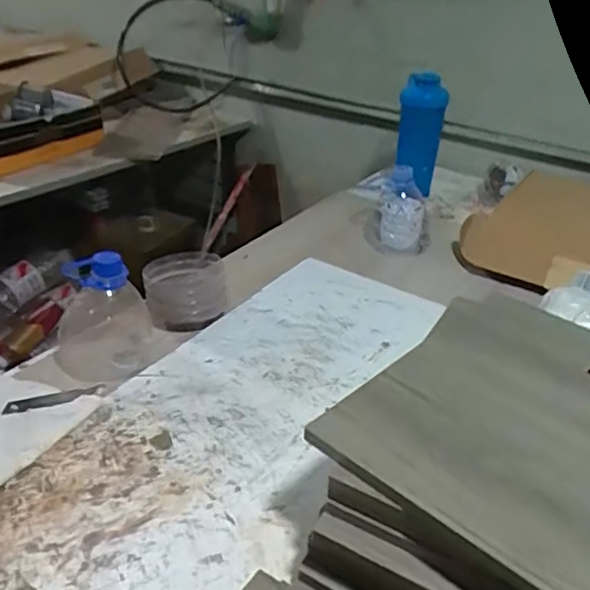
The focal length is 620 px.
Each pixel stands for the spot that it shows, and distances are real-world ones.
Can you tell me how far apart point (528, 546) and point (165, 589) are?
26.6cm

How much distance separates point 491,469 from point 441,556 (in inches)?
2.75

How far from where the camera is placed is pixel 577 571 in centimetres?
37.0

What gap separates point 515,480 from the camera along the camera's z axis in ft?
1.387

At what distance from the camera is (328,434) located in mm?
434

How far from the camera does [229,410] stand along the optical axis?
647mm

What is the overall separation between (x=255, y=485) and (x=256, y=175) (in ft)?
3.901

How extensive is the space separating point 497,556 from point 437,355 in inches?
7.52

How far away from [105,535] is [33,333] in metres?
1.012

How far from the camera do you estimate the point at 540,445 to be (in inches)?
17.77

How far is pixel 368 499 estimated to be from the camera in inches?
16.24

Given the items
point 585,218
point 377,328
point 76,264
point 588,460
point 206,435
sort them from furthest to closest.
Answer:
point 585,218 > point 377,328 > point 76,264 > point 206,435 > point 588,460

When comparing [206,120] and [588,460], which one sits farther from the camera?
[206,120]

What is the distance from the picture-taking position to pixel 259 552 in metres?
0.502

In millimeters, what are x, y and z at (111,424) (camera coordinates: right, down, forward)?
(-182, 128, 611)

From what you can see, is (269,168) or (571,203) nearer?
(571,203)

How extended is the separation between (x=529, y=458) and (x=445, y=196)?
0.833 meters

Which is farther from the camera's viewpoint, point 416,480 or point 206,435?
point 206,435

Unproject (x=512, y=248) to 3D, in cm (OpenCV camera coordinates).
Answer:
(32.0, -6.9, 90.8)

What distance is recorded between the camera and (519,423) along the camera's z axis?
46.7cm

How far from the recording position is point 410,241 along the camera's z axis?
3.201 feet

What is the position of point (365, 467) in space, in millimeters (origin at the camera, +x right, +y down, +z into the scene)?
(47, 115, 411)

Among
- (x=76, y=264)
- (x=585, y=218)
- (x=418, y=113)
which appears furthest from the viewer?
(x=418, y=113)
